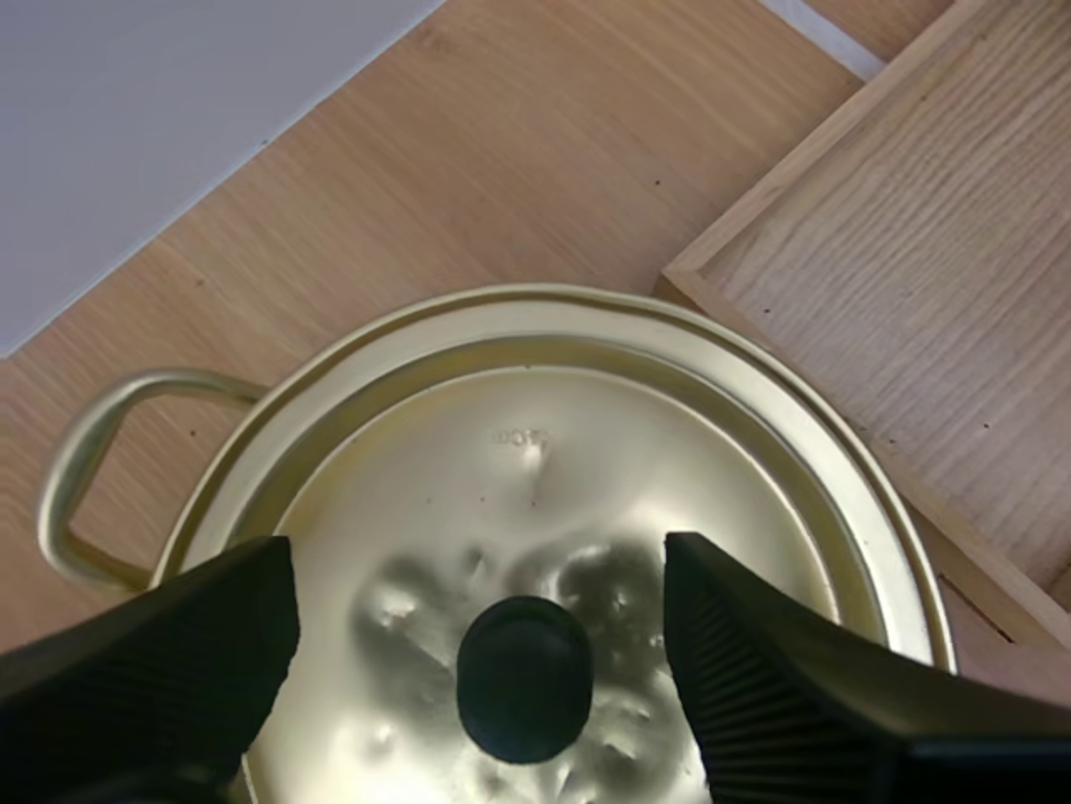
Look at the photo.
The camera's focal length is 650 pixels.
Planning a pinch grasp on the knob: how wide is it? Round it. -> 2 cm.
